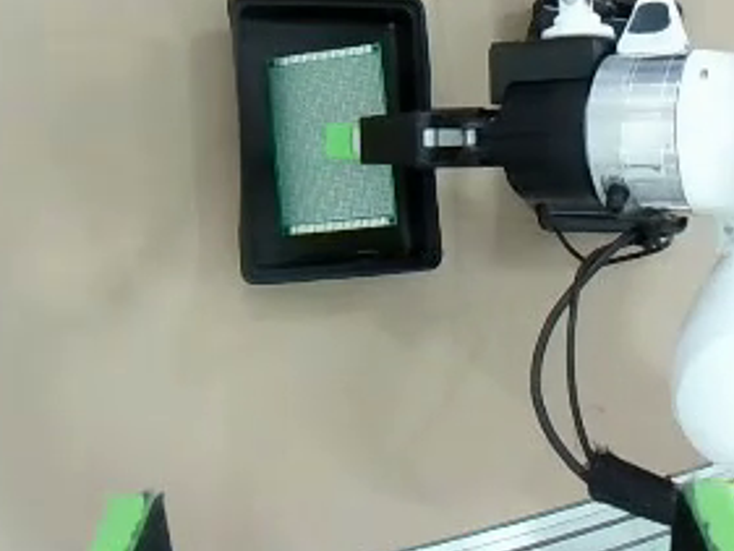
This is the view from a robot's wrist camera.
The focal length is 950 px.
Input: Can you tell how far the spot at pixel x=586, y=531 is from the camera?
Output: It's 884 mm away.
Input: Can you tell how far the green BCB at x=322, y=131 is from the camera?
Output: It's 634 mm away.
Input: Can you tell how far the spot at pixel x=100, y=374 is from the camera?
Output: It's 591 mm away.
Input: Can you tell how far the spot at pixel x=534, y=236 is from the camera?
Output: It's 699 mm away.
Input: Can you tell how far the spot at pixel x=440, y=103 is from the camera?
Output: It's 668 mm away.
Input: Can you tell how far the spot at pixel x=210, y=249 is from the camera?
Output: It's 614 mm away.
